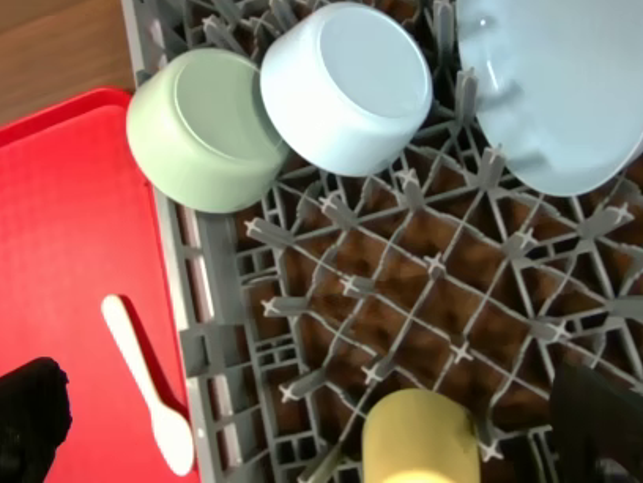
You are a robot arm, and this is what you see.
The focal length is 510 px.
Operator: on the wrist cam picture how far up or down is the white spoon from where the fingers aim
(1) down: 10.3 inches (2) up: 10.3 inches
Robot: (1) down: 10.3 inches
Operator: Is the white spoon sitting left or right of the fingertips?
(1) left (2) right
Robot: (1) left
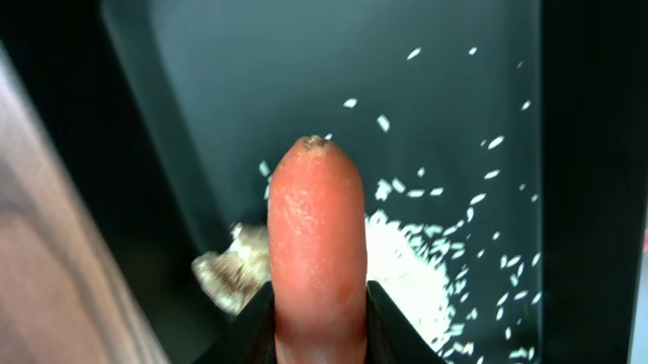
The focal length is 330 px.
Operator: on the wrist cam picture how far up or down is the carrot from where the fingers aim
(1) down: 1.4 inches (2) up: 1.4 inches
Robot: (2) up: 1.4 inches
